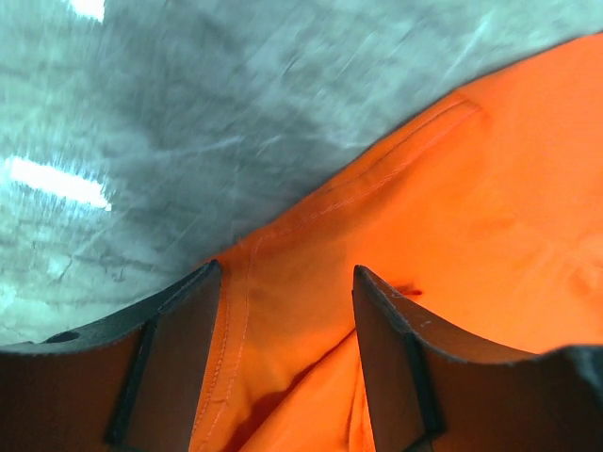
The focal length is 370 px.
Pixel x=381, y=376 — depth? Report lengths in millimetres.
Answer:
99 mm or so.
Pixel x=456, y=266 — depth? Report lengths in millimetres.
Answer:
205 mm or so.
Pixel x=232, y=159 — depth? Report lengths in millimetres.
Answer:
140 mm or so.
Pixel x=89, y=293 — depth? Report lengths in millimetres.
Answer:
145 mm or so.
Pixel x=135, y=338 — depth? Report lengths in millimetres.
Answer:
76 mm or so.
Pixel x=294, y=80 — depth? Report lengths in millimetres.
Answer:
134 mm or so.
